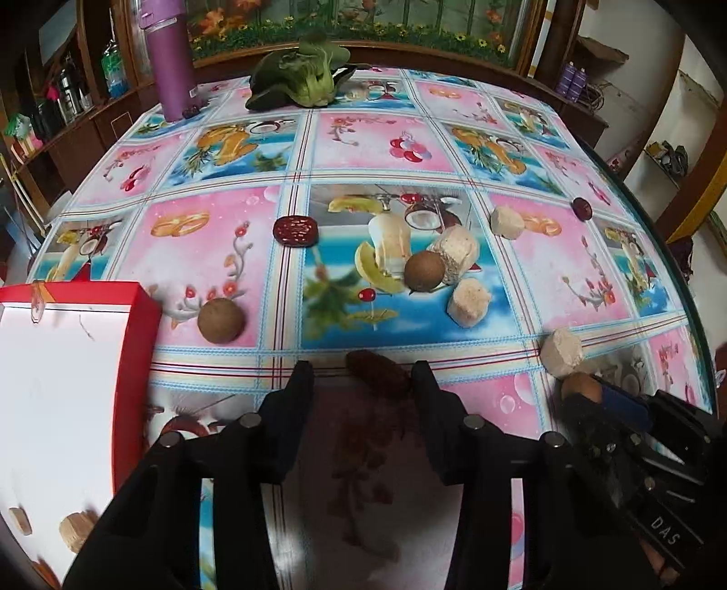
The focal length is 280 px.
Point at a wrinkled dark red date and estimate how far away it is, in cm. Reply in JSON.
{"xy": [291, 230], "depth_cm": 15.5}
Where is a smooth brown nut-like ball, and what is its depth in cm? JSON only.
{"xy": [221, 322], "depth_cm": 12.1}
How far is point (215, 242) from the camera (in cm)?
16.4
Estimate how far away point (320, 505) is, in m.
0.096
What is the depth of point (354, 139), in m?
0.239
